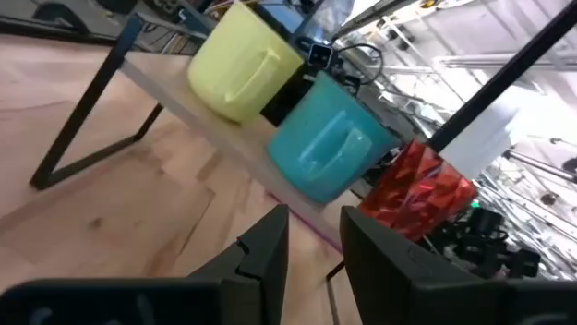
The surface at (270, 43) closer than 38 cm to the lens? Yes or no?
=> yes
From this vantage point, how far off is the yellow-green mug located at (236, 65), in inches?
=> Close to 11 in.
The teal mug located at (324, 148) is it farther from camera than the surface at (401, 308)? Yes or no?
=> yes
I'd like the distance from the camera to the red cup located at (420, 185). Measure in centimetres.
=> Maybe 31 cm.
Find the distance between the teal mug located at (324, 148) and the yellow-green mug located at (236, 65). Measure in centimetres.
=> My estimate is 11 cm.
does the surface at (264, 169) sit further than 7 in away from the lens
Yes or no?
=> yes
